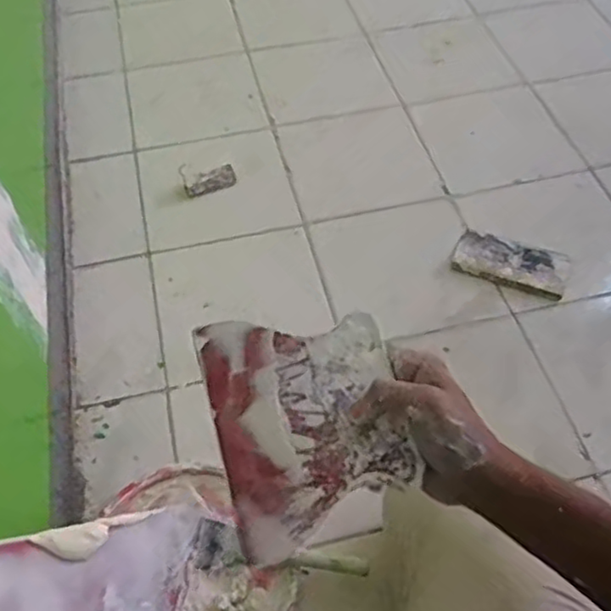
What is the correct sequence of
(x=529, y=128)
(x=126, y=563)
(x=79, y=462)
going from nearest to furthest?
1. (x=126, y=563)
2. (x=79, y=462)
3. (x=529, y=128)

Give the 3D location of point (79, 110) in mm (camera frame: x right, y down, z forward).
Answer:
(-524, -451, 1558)

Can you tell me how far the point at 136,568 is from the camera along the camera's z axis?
417 millimetres

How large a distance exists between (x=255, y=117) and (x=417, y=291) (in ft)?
2.103

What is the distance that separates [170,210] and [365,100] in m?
0.521

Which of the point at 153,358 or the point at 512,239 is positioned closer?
the point at 153,358

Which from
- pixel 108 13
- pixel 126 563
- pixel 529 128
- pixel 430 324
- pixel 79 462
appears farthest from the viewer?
pixel 108 13

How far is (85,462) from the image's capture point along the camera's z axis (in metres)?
1.001

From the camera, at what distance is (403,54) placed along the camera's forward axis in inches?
68.57

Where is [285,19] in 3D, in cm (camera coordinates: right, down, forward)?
(-4.9, -70.2, 165.7)

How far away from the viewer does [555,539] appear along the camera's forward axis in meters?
0.450

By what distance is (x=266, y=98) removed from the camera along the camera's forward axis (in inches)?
63.19

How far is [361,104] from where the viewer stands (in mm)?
1525

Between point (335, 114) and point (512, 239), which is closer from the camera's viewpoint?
point (512, 239)

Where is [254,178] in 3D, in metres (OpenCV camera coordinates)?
(-0.103, -0.254, 1.343)

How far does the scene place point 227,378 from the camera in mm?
481

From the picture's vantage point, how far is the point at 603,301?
3.793ft

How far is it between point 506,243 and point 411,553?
2.161 ft

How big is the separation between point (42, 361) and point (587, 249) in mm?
933

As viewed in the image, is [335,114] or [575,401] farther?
[335,114]

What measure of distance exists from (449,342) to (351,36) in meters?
0.851

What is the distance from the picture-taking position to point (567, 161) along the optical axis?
53.88 inches

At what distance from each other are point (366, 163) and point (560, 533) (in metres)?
1.250
